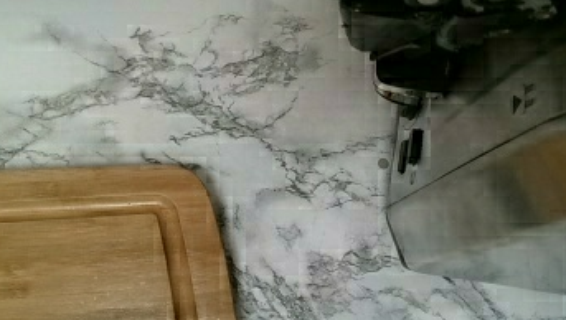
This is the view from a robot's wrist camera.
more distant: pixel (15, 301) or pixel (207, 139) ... pixel (207, 139)
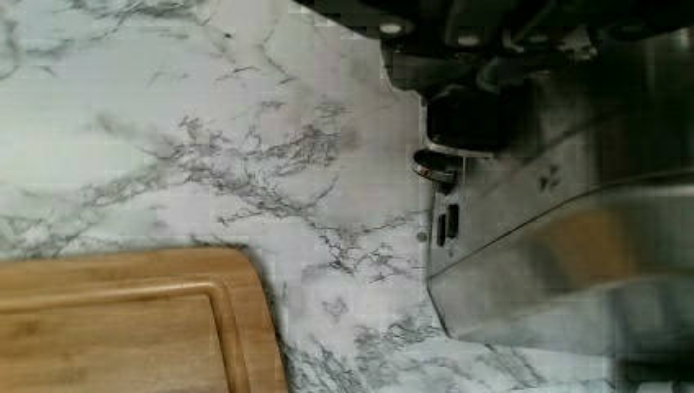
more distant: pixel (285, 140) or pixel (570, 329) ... pixel (285, 140)
